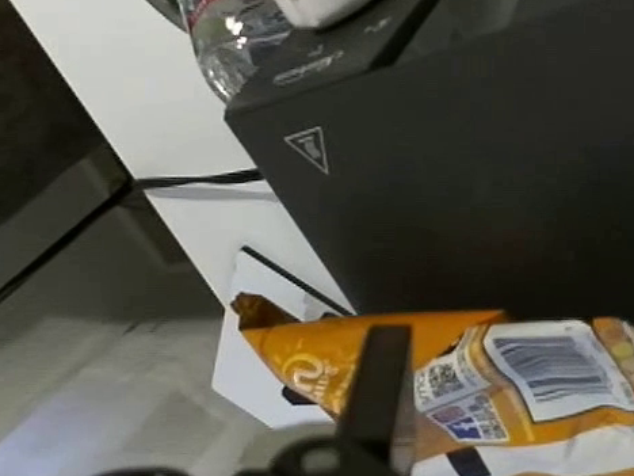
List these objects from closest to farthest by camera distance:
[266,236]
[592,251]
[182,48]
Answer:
1. [592,251]
2. [182,48]
3. [266,236]

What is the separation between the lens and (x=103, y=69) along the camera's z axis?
0.71m

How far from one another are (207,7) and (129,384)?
190.4 cm

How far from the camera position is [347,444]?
121mm

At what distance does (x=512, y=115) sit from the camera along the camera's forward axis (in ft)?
0.82

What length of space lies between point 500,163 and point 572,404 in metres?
0.07

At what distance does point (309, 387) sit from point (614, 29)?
152mm

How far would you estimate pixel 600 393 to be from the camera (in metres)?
0.26

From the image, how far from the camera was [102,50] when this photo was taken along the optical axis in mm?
693

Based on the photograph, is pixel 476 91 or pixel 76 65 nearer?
pixel 476 91

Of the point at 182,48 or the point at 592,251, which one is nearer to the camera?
the point at 592,251

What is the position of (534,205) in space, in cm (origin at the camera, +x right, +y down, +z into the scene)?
(5.9, -0.9, 26.7)

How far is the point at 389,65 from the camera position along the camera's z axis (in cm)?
27.9

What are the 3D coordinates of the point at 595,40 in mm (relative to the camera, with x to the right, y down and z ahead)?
(64, -46, 224)

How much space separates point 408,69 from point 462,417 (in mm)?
97

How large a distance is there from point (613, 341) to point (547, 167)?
0.05 meters

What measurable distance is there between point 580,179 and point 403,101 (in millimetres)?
53

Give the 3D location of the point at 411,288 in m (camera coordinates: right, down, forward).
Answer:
(0.030, 0.016, 0.319)

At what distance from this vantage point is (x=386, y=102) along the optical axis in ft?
0.90

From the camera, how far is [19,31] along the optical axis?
1.46 m

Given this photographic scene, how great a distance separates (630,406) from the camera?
0.843 ft

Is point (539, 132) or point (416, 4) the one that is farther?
point (416, 4)

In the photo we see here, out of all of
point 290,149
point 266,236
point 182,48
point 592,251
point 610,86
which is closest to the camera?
point 610,86
